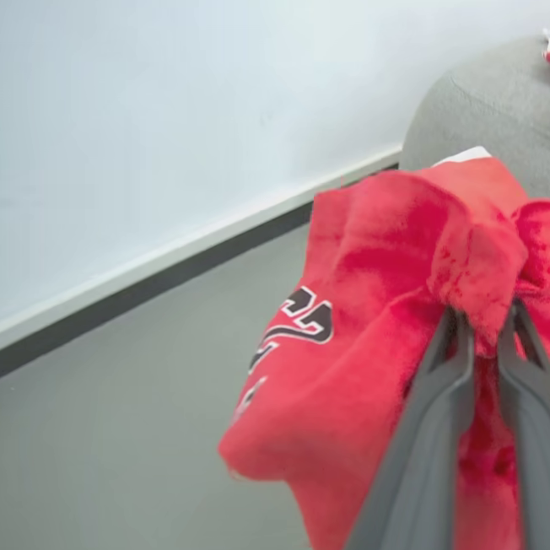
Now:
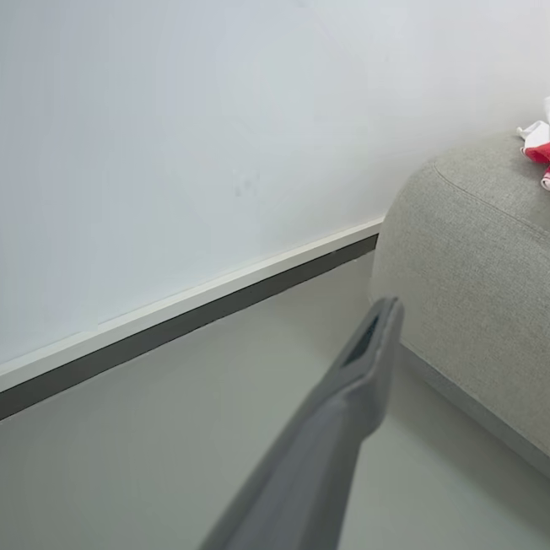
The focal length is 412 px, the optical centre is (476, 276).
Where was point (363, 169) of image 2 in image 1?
[385, 89]
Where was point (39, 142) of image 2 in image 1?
[62, 77]
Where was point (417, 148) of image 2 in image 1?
[442, 64]
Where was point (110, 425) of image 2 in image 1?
[169, 342]
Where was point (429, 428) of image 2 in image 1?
hidden
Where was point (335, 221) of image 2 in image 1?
[361, 146]
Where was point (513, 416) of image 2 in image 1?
hidden
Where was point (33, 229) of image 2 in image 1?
[72, 163]
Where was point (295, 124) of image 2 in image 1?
[310, 43]
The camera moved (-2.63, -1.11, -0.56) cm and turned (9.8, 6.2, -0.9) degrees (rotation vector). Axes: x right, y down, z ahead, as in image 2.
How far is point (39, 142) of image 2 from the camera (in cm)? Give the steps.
In image 1: (62, 77)
Lens distortion: too large to triangulate
Depth ~ 33.9 cm
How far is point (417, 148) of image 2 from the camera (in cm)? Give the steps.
In image 1: (442, 64)
Lens distortion: small
Without the rotation = (442, 64) rotated by (-9.8, -6.2, 0.9) degrees = (403, 144)
Disparity in x = 403 - 417 = -14 px
Pixels from centre = 403 - 476 = -73 px
Depth = (focal length * move right - pixels from centre * move ahead) / disparity = (412 * (-2.63) - (-73) * (-0.56)) / (-14) = (-1083.56 - 40.88) / (-14) = -1124.44 / (-14) = 80.3 cm
